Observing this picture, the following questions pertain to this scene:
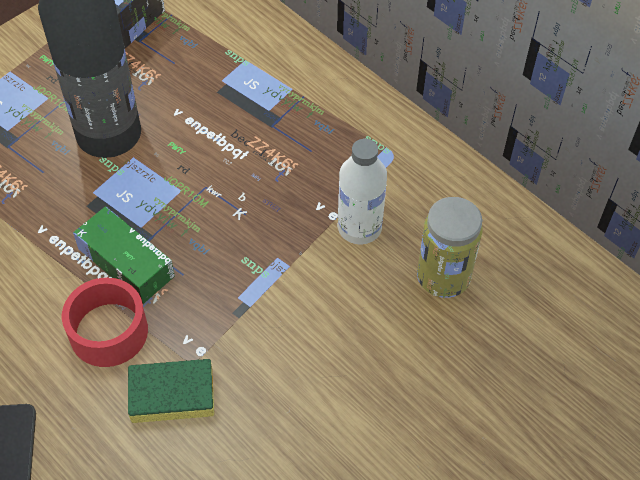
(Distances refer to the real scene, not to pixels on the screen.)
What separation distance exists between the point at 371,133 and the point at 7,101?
0.500 metres

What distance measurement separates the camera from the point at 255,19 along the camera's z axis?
5.035 ft

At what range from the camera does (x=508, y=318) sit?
4.140 feet

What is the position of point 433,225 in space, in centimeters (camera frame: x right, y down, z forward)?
(12.7, -1.6, 118.1)

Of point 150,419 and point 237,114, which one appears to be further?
point 237,114

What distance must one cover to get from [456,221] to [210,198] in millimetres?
342

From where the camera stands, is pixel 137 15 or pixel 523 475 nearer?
pixel 523 475

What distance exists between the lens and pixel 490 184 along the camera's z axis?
4.502 feet

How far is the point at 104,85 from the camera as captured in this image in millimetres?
1281

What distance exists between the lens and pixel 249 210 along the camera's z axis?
1346 millimetres

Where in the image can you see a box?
[124, 253]

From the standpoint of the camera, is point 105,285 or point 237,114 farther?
point 237,114

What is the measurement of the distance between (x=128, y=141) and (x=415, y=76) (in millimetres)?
587

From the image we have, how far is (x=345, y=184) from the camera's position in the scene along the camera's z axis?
1.233 m

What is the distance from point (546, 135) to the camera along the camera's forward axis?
5.264ft

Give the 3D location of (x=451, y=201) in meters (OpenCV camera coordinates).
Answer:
(0.150, -0.044, 1.200)

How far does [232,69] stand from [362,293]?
15.89 inches

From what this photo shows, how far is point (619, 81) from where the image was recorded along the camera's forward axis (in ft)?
4.647
